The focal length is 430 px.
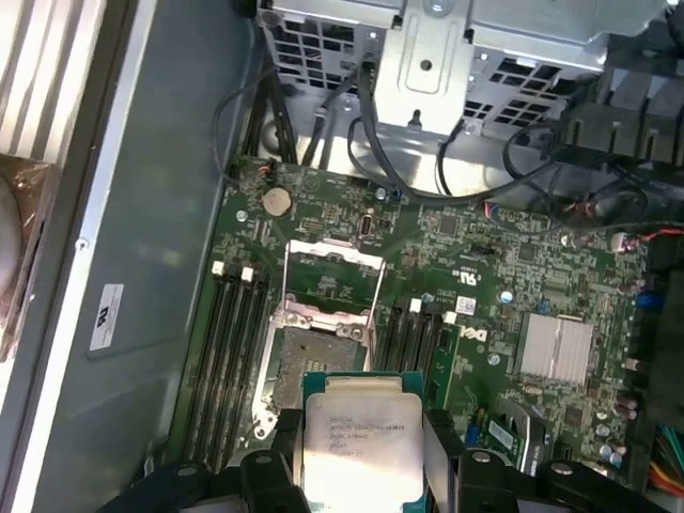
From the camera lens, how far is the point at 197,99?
0.767 feet

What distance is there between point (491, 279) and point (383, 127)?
13.7cm

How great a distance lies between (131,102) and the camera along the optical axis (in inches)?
6.25

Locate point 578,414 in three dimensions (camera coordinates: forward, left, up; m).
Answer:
(0.290, -0.165, -0.106)

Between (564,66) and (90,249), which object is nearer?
(90,249)

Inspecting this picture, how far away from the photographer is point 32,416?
0.150 meters

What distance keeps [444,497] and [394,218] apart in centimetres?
20.9

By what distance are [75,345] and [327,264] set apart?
6.55 inches

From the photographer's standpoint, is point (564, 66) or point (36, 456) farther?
point (564, 66)

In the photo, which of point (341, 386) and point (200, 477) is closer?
point (200, 477)

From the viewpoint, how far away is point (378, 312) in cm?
29.8

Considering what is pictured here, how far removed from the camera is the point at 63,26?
1.127 feet

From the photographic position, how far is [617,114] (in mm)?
229

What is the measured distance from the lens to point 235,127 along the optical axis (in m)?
0.306

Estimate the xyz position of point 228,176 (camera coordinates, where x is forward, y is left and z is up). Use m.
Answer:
(0.284, 0.074, 0.057)

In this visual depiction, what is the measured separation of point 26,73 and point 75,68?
4.0cm

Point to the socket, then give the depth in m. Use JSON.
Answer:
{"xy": [314, 357], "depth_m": 0.294}

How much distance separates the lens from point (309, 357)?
294mm

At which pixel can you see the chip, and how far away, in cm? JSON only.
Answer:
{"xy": [357, 449], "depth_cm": 15.3}
